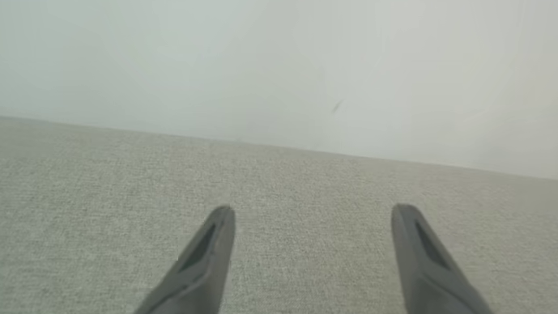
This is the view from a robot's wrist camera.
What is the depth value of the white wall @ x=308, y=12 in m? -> Approx. 0.49 metres
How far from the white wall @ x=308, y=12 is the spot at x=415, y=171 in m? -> Approx. 0.23 metres
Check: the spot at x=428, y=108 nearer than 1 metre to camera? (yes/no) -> Yes
